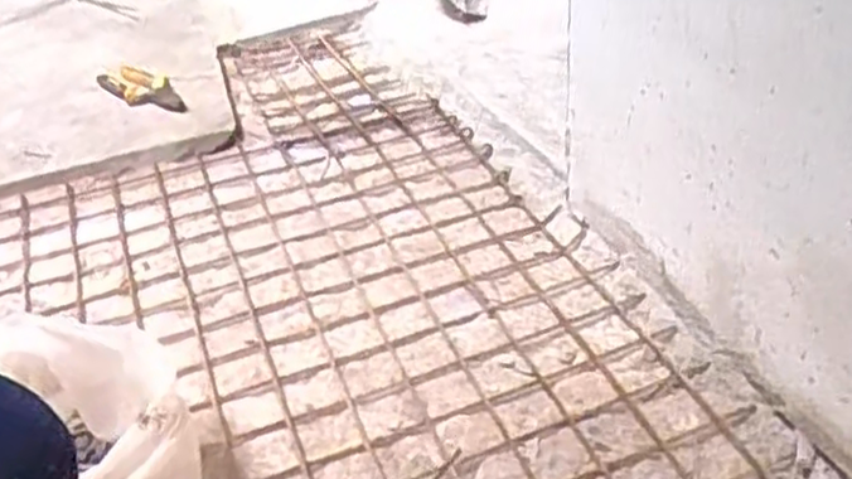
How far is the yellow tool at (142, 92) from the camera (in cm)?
132.3
